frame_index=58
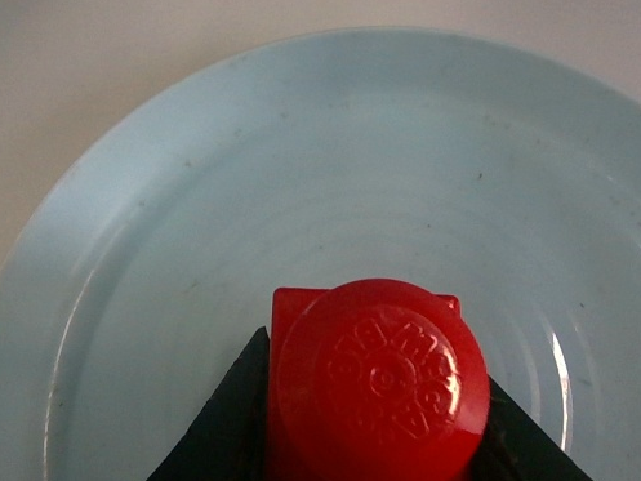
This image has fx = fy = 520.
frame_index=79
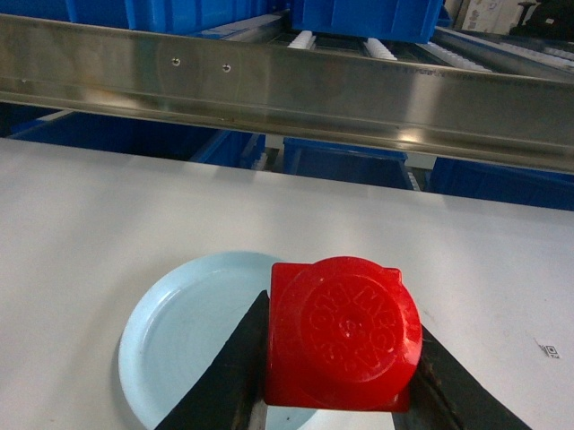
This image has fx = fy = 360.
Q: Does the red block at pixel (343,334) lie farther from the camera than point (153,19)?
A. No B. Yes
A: A
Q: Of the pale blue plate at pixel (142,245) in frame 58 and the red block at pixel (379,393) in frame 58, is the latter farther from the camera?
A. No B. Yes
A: A
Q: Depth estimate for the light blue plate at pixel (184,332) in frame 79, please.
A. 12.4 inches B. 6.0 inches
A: A
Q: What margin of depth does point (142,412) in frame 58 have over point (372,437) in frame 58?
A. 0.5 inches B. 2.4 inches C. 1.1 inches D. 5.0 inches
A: B
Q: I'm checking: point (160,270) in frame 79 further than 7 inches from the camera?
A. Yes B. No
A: A
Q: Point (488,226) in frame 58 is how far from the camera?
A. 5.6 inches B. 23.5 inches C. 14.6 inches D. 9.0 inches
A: A
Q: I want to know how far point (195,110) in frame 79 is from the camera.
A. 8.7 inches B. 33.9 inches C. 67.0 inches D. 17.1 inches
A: D
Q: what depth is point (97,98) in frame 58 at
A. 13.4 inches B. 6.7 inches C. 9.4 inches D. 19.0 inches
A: B
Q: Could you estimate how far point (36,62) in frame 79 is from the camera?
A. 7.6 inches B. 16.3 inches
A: B
